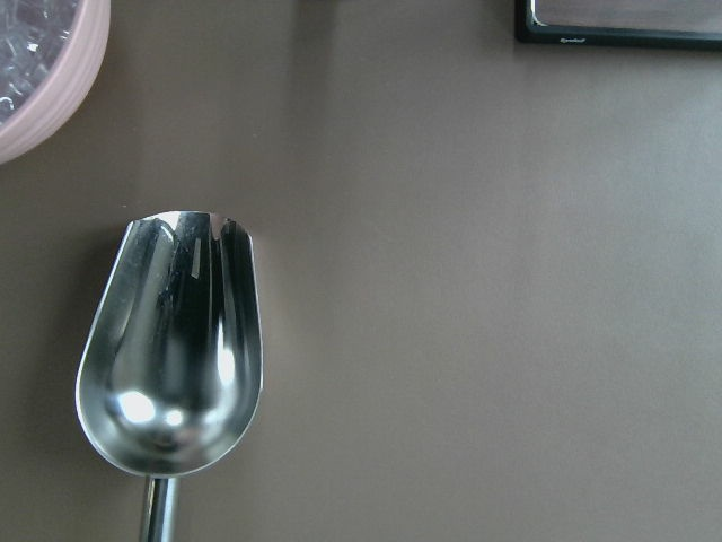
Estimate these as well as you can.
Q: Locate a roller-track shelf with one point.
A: Not in the image.
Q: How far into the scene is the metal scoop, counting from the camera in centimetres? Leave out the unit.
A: 29.5
